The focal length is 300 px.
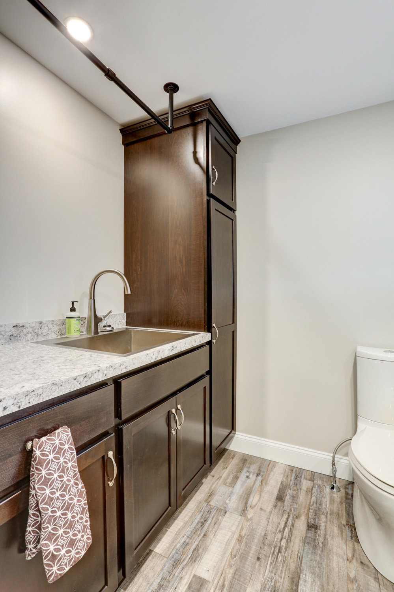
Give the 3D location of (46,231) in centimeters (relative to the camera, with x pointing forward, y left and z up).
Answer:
(150, 76, 32)

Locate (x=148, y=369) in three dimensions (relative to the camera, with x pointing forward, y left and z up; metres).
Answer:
(1.20, 0.19, -0.30)

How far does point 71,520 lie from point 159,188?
167 cm

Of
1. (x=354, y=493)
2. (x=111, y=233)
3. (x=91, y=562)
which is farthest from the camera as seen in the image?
(x=111, y=233)

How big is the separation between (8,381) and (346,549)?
1589 millimetres

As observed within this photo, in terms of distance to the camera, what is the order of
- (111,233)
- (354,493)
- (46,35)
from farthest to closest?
1. (111,233)
2. (354,493)
3. (46,35)

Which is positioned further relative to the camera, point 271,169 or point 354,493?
point 271,169

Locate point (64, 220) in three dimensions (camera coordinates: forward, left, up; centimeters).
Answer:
(159, 71, 41)

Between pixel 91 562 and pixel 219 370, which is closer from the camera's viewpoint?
pixel 91 562

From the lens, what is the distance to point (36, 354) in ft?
3.74

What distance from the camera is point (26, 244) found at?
141cm

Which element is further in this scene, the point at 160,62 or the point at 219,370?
the point at 219,370

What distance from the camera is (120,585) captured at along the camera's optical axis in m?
1.09

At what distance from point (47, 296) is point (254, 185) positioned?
1.53m

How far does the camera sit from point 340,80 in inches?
61.7

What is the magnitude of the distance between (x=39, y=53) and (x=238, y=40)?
928mm

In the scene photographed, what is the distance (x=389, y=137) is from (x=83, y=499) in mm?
2268

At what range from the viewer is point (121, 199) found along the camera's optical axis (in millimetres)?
2008

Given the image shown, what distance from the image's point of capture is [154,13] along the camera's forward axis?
3.91 ft

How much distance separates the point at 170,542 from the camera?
136 centimetres

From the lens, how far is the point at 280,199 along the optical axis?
2031mm

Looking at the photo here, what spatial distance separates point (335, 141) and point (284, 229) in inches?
24.0

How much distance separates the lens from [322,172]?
1.91m
